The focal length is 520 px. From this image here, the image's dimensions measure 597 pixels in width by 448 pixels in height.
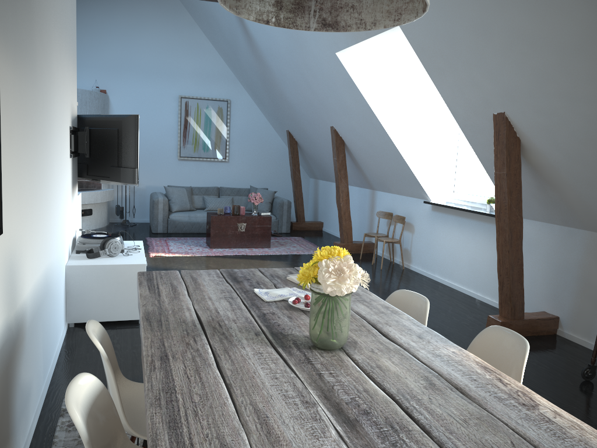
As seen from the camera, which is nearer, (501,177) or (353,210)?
(501,177)

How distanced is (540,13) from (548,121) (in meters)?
0.87

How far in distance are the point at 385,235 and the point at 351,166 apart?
1.39 metres

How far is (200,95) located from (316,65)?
3991 millimetres

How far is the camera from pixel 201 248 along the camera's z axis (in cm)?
761

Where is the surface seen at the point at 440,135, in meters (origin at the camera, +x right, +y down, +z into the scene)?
(1.74, -1.08, 6.34)

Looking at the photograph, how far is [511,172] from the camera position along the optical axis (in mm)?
4170

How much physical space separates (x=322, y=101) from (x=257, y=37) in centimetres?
141

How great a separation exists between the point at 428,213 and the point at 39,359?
4.85 m

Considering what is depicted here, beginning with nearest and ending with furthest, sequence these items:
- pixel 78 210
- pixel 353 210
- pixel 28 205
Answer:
pixel 28 205 → pixel 78 210 → pixel 353 210

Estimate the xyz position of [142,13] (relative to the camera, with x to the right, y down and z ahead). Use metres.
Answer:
(-2.80, -3.79, 9.29)

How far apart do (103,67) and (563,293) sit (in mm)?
8203

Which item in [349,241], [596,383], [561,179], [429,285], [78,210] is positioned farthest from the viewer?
[349,241]

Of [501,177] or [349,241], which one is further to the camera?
[349,241]

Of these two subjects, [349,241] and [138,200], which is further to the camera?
[138,200]

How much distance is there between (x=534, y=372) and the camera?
3693 mm

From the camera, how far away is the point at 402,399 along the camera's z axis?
4.87 feet

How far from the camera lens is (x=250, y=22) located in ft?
23.9

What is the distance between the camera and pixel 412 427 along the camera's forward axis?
1.33m

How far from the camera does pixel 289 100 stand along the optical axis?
27.1ft

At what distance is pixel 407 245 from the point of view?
22.9 feet

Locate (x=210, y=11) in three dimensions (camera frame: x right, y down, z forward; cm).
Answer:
(-142, -345, 840)

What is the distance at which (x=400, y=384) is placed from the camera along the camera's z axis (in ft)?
5.18
